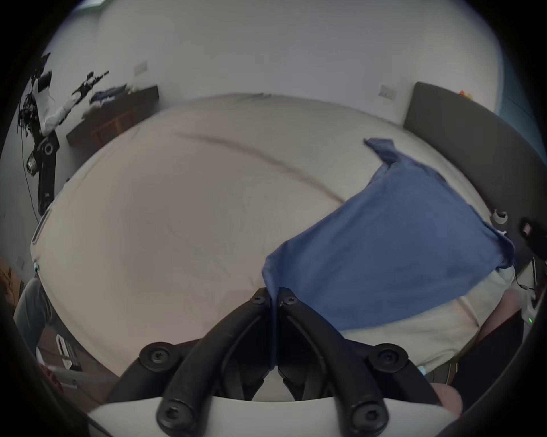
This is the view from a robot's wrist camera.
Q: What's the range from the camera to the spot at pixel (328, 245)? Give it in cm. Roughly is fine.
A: 16 cm or so.
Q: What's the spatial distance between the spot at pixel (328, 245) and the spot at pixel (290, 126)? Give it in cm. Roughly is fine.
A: approx 38 cm
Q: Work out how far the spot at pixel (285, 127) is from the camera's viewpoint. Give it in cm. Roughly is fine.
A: Depth: 40 cm.
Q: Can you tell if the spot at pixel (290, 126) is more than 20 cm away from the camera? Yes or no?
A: Yes.
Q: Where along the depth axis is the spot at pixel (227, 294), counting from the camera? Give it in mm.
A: Maybe 125 mm.
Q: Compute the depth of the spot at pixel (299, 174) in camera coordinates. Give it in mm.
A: 241 mm from the camera.
